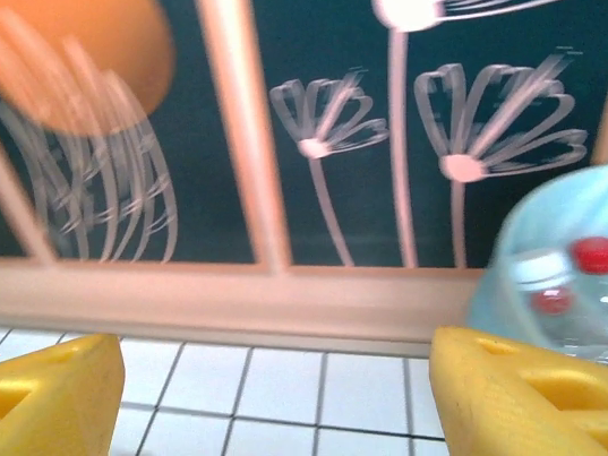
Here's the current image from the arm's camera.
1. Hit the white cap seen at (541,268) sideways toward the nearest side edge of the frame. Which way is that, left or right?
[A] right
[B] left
[A] right
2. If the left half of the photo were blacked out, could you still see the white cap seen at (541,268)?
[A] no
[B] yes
[B] yes
